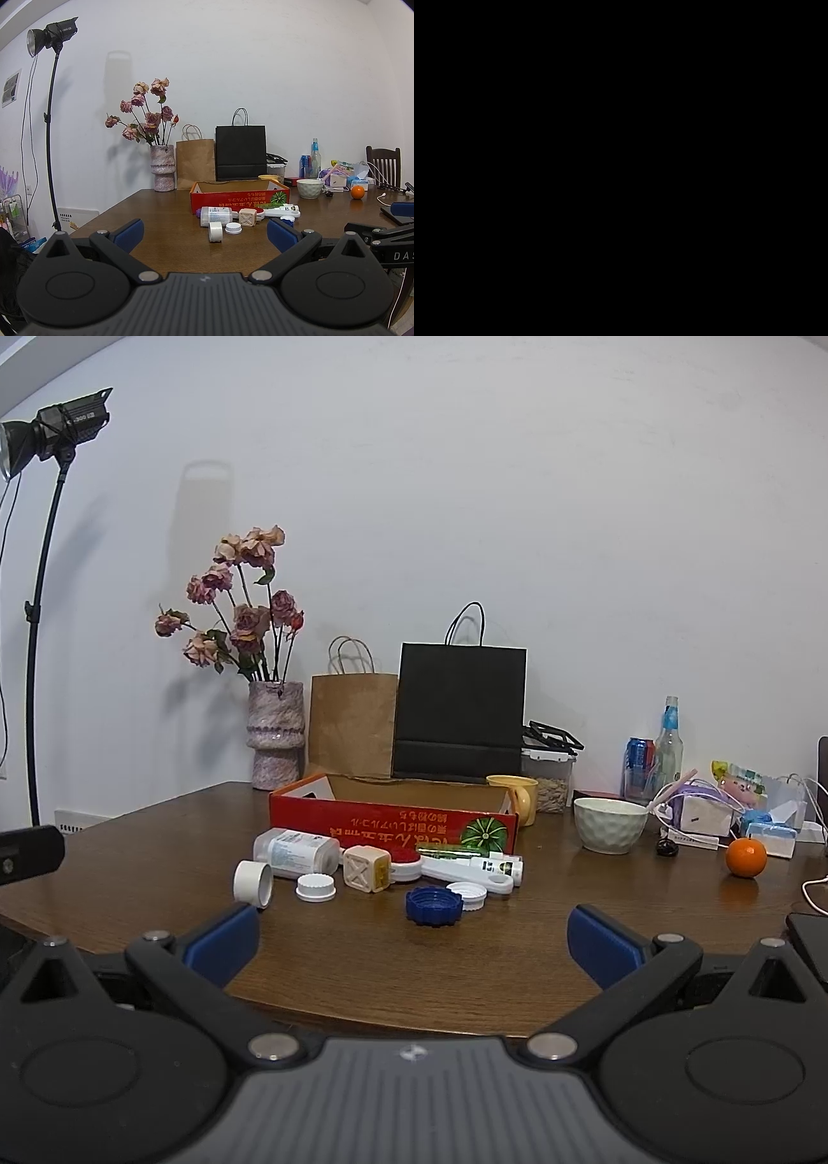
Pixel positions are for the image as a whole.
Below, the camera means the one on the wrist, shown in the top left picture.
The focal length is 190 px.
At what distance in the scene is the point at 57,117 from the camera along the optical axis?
1075 mm

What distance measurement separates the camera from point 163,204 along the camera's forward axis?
29.36 inches

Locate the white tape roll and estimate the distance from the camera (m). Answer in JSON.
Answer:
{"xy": [215, 231], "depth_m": 0.402}

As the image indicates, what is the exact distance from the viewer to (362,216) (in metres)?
0.451

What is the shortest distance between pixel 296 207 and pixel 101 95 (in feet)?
4.096

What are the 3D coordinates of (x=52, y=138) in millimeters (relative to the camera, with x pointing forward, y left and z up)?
(1092, 1150, 250)

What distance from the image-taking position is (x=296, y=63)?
99.6 centimetres

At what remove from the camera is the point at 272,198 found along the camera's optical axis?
0.606 meters

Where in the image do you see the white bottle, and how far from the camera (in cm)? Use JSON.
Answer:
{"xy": [216, 216], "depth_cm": 49.1}

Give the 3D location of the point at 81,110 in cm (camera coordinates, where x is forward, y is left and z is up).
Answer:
(106.7, 84.2, 41.6)

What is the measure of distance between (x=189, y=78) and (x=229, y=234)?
920mm

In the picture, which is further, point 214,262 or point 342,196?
point 342,196

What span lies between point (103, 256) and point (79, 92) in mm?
1423

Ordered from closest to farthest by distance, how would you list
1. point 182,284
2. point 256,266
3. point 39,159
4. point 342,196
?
point 182,284 < point 256,266 < point 342,196 < point 39,159

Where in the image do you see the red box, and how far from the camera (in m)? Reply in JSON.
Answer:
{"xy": [239, 198], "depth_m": 0.605}

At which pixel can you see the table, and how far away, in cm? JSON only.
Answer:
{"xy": [160, 207], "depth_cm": 71.5}

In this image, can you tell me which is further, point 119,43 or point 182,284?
point 119,43

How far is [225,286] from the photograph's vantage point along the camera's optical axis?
5.5 centimetres

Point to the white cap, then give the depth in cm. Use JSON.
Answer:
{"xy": [233, 228], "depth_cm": 45.7}

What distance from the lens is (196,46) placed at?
1.006 meters

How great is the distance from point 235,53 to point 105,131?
36.77 inches

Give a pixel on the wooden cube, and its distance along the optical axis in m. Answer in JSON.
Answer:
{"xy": [248, 217], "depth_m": 0.496}

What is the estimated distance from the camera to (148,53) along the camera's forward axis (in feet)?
3.335
